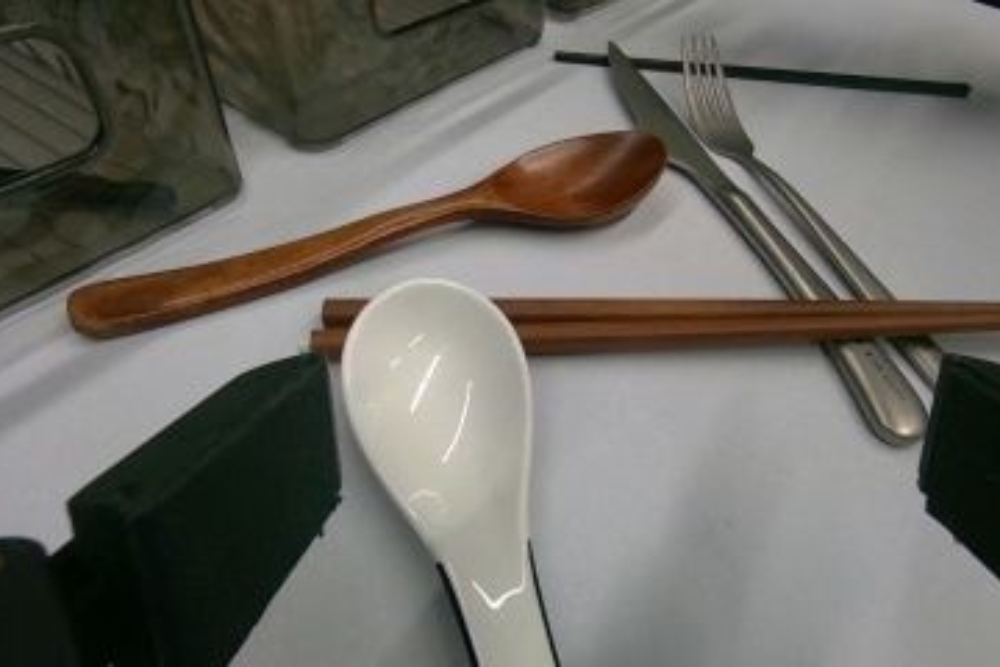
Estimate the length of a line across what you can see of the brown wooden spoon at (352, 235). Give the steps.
Physical span ≈ 18.0 cm
Opposite edges: (68, 302), (666, 162)
Span in pixels = √((666 − 68)² + (302 − 162)²) = 614 px
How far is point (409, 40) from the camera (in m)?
0.225
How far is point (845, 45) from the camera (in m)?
0.367
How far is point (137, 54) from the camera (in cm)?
14.8
